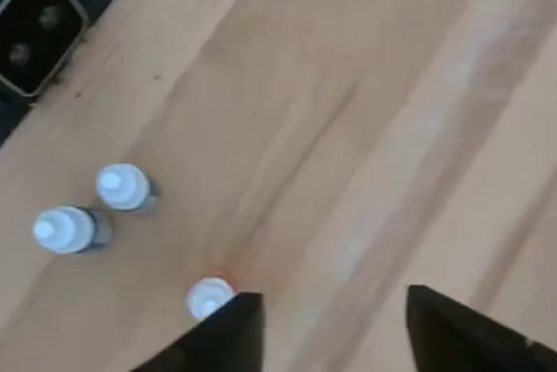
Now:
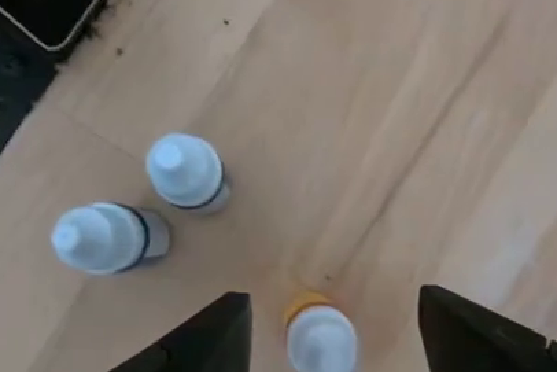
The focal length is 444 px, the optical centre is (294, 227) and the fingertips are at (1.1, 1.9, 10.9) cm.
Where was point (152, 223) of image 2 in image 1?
[101, 220]
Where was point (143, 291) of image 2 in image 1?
[94, 266]
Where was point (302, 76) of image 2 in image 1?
[211, 118]
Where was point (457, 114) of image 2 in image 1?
[320, 148]
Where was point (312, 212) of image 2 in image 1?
[216, 213]
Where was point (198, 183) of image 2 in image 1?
[131, 196]
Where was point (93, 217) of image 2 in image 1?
[62, 217]
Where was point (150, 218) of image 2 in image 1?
[99, 217]
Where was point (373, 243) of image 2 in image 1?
[260, 236]
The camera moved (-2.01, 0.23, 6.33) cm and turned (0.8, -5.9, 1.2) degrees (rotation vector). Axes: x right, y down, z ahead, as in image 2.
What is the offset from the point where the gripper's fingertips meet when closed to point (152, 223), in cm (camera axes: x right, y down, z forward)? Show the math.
Same point in image 1: (101, 220)
Lens distortion: small
Without the rotation = (101, 220) rotated by (-0.8, 5.9, -1.2) degrees = (153, 230)
Disparity in y = 230 - 223 = 7 px, too small to triangulate
Estimated depth ≈ 12.7 cm
Right of the camera = (x - centre x) · depth / focal length = (152 - 294) · 12.7 / 444 = -4.1 cm
Down from the camera = (y - centre y) · depth / focal length = (223 - 227) · 12.7 / 444 = -0.1 cm
Offset = (right, down, depth) - fingertips = (-4.1, -0.1, 12.7) - (1.1, 1.9, 10.9) = (-5.2, -2.0, 1.8) cm
Would the fingertips close on that exact spot? no
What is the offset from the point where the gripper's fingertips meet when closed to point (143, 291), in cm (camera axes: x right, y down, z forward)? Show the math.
Same point in image 1: (94, 266)
Lens distortion: small, but the point shifts too little to triangulate reliably
Estimated depth ≈ 13.8 cm
Right of the camera = (x - centre x) · depth / focal length = (143 - 294) · 13.8 / 444 = -4.7 cm
Down from the camera = (y - centre y) · depth / focal length = (291 - 227) · 13.8 / 444 = 2.0 cm
Offset = (right, down, depth) - fingertips = (-4.7, 2.0, 13.8) - (1.1, 1.9, 10.9) = (-5.8, 0.1, 2.9) cm
Would the fingertips close on that exact spot? no
